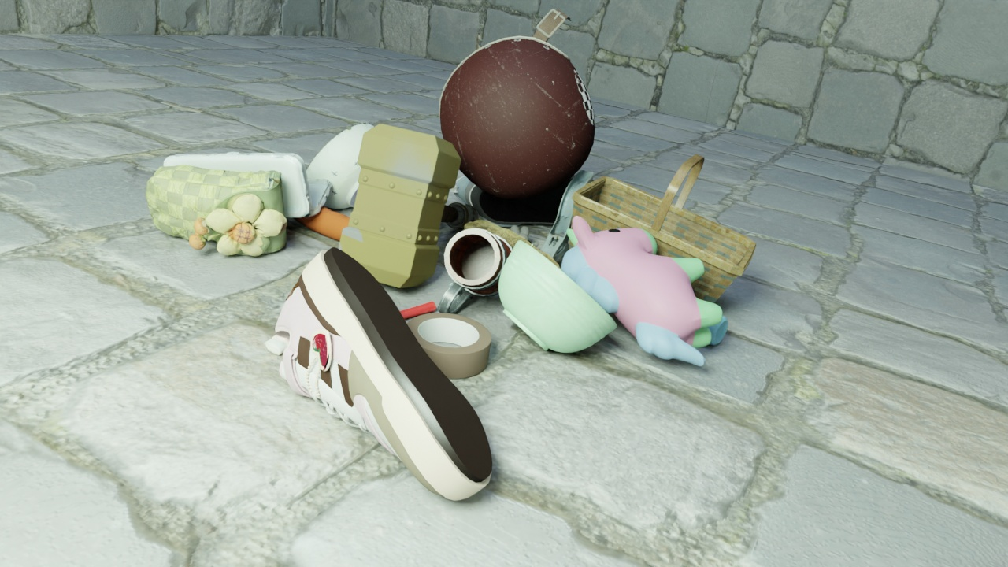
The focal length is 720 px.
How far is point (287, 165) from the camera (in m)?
0.98
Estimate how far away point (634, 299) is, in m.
0.81
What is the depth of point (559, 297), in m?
0.78
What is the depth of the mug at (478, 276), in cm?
88.4
